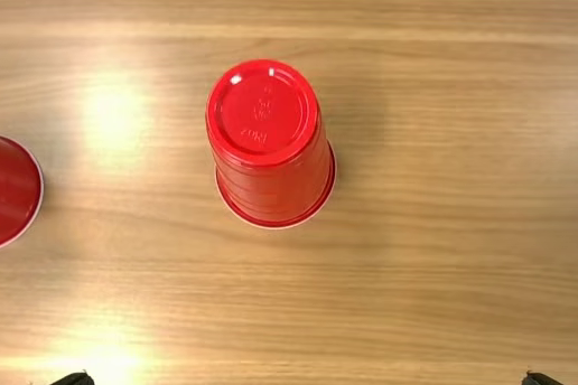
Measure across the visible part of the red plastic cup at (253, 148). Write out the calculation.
Physical span ≈ 6.6 cm
Edge pixels: (215, 160), (323, 127)
Span in pixels = √((323 − 215)² + (160 − 127)²) = 113 px
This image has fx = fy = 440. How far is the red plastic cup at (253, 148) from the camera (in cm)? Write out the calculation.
Distance = focal length × physical span / span in pixels = 440 × 6.6 / 113 = 25.7 cm
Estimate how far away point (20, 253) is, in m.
0.341
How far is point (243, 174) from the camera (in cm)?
25.3
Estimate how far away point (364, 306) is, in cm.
33.7
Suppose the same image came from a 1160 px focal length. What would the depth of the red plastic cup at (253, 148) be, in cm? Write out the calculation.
Distance = focal length × physical span / span in pixels = 1160 × 6.6 / 113 = 67.8 cm
